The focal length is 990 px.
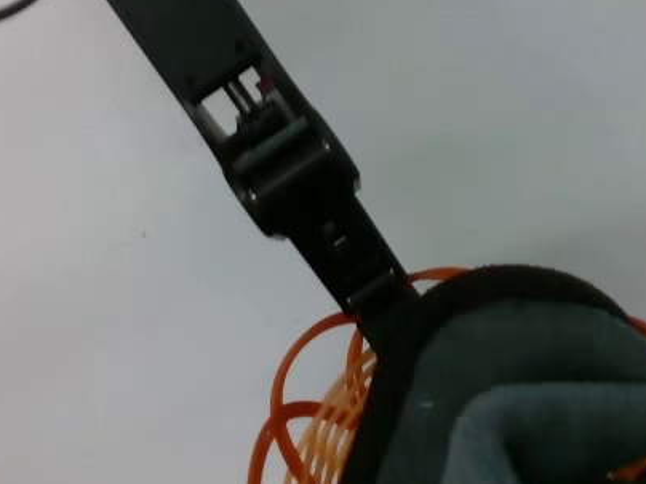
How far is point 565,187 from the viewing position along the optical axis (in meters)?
0.453

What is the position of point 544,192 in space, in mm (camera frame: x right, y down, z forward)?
(99, -23, 453)

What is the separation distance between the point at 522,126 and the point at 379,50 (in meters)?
0.085

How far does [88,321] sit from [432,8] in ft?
0.774

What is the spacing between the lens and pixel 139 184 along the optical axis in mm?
485

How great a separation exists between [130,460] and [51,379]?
0.055m

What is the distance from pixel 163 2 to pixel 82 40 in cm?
35.8

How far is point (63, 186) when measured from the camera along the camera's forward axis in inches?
19.33

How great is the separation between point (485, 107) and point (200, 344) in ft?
0.583

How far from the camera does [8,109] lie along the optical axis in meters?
0.519

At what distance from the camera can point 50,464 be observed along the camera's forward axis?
1.348 ft

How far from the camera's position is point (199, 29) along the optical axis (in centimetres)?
19.4

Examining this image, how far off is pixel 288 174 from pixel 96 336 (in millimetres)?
271

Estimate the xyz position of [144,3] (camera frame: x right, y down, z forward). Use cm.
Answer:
(-3.5, -4.7, 19.1)

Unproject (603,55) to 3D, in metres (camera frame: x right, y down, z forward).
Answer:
(0.135, -0.091, 0.487)

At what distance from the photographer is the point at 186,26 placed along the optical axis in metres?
0.193

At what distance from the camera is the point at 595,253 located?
0.434 meters

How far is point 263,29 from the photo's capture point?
52.4cm
